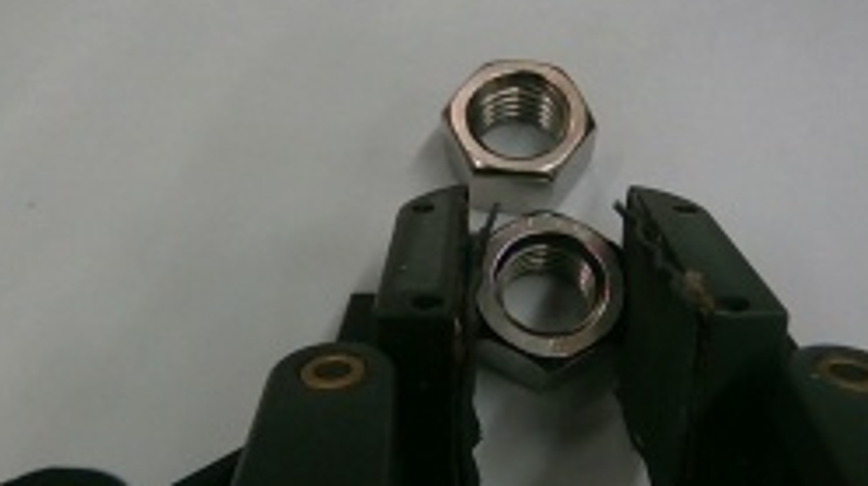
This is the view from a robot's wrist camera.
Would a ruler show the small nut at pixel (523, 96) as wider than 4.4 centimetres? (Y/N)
N.
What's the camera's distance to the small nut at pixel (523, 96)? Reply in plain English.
From the lens, the small nut at pixel (523, 96) is about 10.9 centimetres away.
